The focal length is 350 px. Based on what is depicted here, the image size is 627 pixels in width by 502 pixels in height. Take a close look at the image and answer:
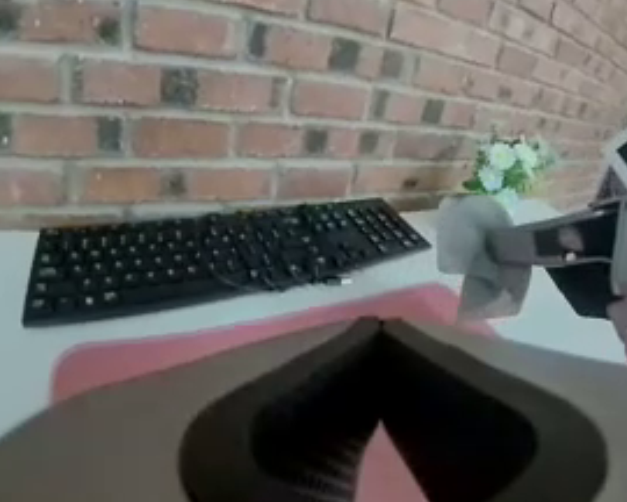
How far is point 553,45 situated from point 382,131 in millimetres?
440

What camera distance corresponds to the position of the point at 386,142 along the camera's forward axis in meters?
0.49

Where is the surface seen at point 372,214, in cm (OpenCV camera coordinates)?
(8.2, -4.9, 48.3)

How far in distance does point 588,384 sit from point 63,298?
351 millimetres

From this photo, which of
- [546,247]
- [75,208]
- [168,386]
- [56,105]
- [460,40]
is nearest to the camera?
[168,386]

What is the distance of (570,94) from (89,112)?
917 millimetres

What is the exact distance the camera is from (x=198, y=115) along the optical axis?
0.37 m

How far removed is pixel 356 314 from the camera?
0.36m

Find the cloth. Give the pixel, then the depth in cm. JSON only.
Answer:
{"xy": [140, 361], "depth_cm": 27.9}

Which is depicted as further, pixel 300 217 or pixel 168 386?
pixel 300 217

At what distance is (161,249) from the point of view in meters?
0.36

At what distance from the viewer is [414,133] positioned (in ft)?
1.66

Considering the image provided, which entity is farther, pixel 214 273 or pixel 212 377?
pixel 214 273

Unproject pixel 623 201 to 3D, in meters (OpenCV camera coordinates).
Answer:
(0.167, -0.017, 0.145)

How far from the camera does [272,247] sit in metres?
0.39

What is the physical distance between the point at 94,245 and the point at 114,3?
236mm

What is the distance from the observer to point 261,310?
349mm

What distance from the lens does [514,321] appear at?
37.4 cm
